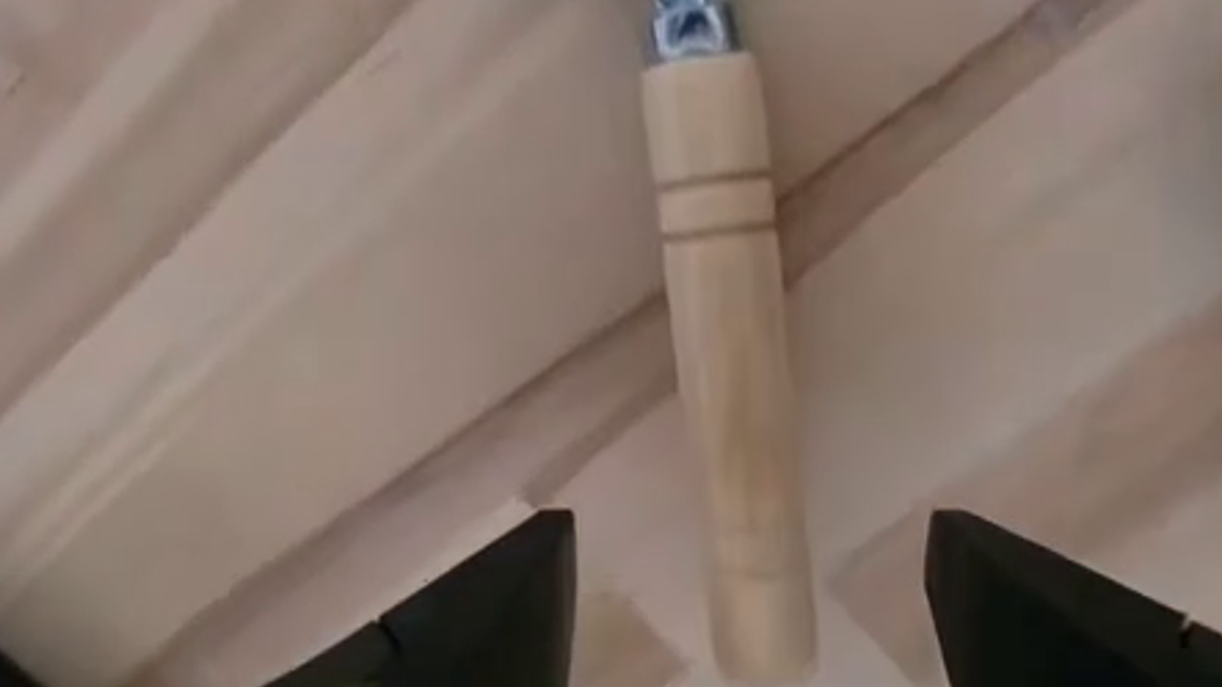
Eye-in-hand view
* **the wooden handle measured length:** 9 centimeters.
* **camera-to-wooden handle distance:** 12 centimeters.
